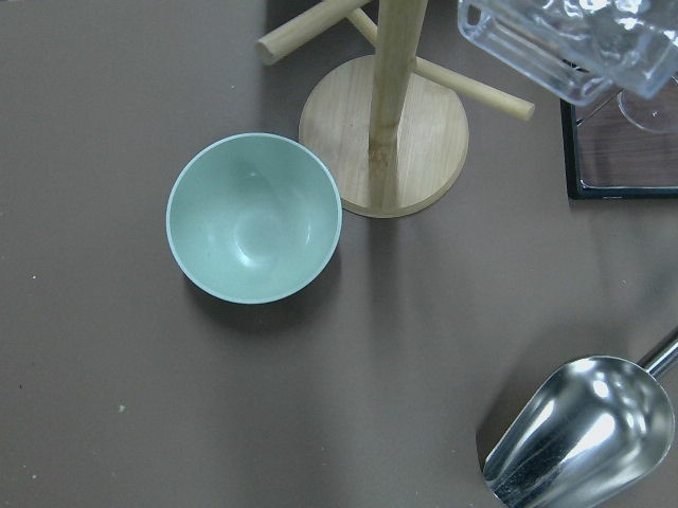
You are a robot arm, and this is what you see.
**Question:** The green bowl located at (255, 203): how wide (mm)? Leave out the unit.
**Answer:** 135

